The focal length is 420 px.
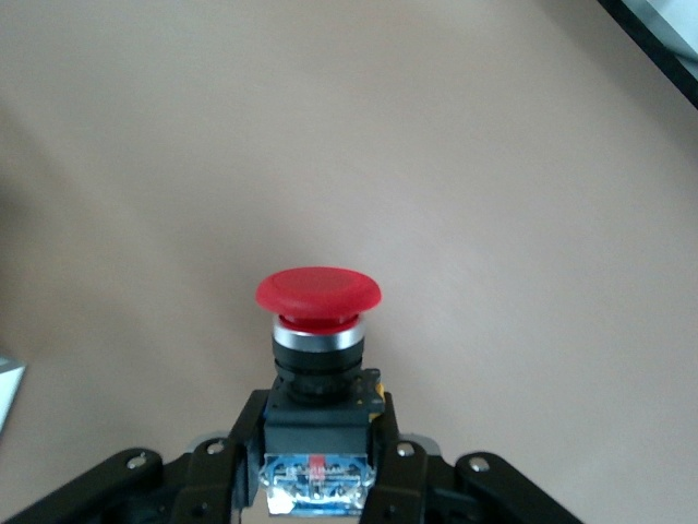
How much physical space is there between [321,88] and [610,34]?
253 millimetres

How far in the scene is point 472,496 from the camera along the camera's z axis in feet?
0.33

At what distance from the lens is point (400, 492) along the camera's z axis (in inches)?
3.70

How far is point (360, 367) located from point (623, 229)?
328 millimetres

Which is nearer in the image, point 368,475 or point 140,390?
point 368,475

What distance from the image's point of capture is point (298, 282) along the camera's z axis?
133 mm

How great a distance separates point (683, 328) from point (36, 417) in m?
0.58

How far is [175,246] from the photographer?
373mm

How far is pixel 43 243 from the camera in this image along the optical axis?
37.6 centimetres

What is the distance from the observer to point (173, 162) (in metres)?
0.37

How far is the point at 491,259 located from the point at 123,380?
13.51 inches

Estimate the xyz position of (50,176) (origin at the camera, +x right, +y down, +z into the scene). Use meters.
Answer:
(-0.271, -0.079, 0.376)

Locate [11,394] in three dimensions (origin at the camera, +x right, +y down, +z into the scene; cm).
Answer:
(-30.0, 11.5, 36.8)

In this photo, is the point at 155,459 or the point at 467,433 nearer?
the point at 155,459

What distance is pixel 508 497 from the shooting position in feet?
0.32

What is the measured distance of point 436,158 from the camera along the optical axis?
1.199ft

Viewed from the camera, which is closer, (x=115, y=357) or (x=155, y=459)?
(x=155, y=459)

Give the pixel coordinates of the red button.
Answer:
(317,294)
